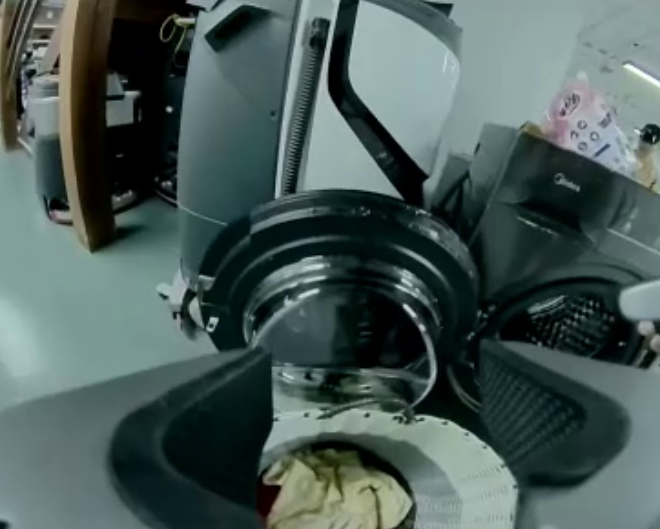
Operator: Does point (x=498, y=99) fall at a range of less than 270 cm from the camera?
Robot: yep
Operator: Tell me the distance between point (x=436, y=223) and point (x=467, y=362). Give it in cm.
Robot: Around 38.6 cm, point to point.
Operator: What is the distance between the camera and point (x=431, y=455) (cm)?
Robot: It's about 45.5 cm away.
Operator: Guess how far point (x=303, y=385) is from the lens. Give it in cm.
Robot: Point (x=303, y=385) sits about 43.2 cm away.
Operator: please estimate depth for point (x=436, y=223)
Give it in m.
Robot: 0.353 m.
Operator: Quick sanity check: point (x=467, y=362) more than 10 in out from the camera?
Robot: yep
